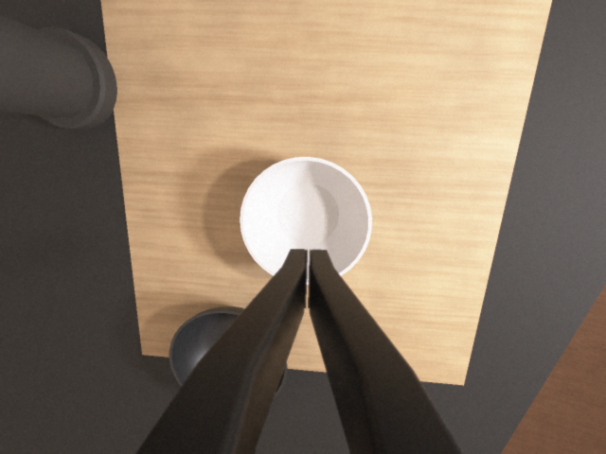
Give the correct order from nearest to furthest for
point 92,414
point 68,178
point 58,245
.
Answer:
point 68,178, point 58,245, point 92,414

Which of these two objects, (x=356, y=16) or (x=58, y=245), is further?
(x=58, y=245)

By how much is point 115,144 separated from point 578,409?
1.96 meters

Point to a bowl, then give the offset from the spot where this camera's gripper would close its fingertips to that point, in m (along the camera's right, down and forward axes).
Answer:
[305, 214], offset (0.000, -0.035, 0.177)

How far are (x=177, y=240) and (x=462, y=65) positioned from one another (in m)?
0.34

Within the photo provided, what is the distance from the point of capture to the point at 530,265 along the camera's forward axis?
32.2cm

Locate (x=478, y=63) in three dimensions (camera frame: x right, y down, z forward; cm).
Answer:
(16.0, -14.9, 27.6)

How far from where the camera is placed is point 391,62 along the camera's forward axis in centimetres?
28.1

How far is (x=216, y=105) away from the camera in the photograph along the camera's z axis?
0.30 m

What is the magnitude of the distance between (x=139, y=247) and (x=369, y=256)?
0.869 feet

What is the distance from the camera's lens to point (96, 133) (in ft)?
1.05

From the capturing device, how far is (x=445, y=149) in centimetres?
29.8

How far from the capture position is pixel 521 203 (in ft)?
1.00

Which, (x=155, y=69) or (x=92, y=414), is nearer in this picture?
(x=155, y=69)

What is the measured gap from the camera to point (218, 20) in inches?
11.14

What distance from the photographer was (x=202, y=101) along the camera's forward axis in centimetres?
30.4

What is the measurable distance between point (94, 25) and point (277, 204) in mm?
248

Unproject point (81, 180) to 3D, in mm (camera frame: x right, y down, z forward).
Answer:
(-246, -52, 337)
